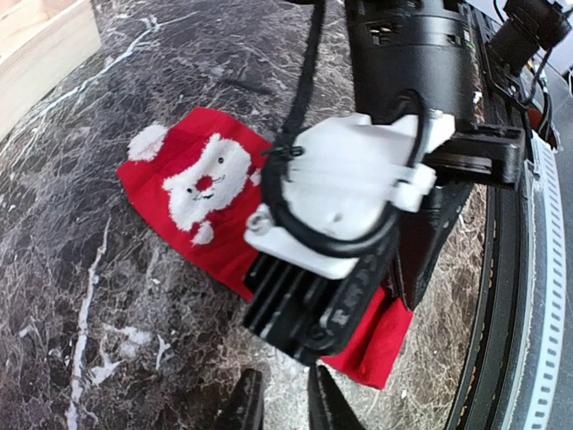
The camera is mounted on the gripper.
To get the wooden tray seen at (48, 36) out of the picture by the shortest sideways route, do I slide it left or right?
Options: right | left
left
To line up the gripper with the bright red fabric sock seen at (190, 176), which way, right or left, should the gripper be moved in the camera's view?
Options: left | right
left
